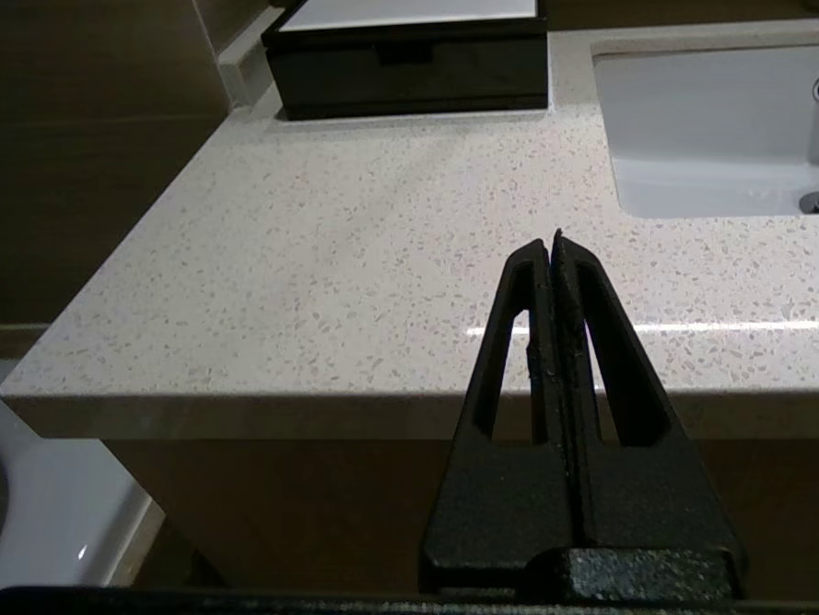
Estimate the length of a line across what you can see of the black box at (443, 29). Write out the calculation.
Physical size ≈ 21.2 cm
Endpoints: (262, 38), (545, 25)
Apparent size = sqrt((545 - 262)^2 + (38 - 25)^2) = 283 px
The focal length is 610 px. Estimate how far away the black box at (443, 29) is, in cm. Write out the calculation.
Distance from the camera = focal length * physical size / apparent size = 610 * 21.2 / 283 = 45.7 cm
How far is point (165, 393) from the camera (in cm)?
29.1
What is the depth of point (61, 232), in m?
0.628
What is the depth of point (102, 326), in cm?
32.9
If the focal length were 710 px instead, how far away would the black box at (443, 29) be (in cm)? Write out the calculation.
Distance from the camera = focal length * physical size / apparent size = 710 * 21.2 / 283 = 53.2 cm
